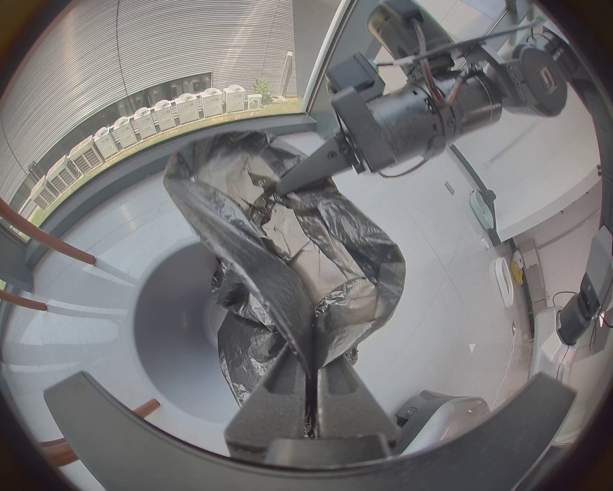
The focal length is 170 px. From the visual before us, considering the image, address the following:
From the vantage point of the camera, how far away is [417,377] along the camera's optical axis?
413mm

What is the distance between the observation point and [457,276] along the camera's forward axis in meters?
0.671

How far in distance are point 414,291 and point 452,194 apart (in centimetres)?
107.9

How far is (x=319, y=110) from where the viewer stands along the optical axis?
617 millimetres

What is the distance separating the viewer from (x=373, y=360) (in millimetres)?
400

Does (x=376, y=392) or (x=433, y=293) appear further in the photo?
(x=433, y=293)

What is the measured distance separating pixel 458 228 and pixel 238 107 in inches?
53.96

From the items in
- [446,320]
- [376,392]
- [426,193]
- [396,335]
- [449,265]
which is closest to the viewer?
[376,392]

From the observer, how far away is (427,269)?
603mm

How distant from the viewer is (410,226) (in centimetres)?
66.1

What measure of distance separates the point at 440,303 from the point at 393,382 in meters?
0.388

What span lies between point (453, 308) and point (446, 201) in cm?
74.3

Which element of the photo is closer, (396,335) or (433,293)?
(396,335)

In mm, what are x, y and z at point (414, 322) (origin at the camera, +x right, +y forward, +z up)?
(381, 489, -270)

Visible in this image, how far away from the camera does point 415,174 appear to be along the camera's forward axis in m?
0.891

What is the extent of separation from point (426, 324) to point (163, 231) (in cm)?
90.8

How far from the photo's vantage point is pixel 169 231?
1.199 ft

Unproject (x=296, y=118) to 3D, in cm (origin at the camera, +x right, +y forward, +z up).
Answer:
(-4.5, 62.1, 55.9)

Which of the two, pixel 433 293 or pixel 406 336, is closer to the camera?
pixel 406 336

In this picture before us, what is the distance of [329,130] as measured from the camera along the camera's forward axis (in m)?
0.653

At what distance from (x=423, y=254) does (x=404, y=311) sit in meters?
0.289

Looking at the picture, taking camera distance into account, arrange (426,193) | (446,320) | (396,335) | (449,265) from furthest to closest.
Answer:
(426,193), (449,265), (446,320), (396,335)

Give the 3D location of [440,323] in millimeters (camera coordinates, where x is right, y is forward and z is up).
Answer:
(550, 527, -317)
